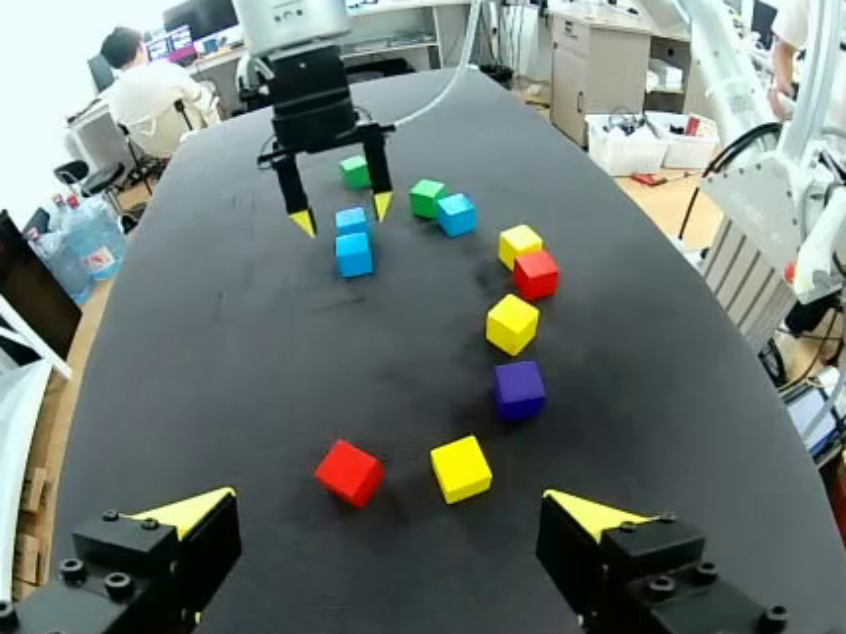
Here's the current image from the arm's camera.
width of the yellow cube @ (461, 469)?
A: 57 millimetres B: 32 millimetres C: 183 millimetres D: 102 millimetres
B

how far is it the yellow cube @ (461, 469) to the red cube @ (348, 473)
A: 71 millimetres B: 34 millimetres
A

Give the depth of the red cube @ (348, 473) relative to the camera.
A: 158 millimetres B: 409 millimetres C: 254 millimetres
C

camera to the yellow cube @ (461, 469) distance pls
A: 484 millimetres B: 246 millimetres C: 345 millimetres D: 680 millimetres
B

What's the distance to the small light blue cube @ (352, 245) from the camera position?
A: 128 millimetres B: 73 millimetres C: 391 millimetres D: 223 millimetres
C

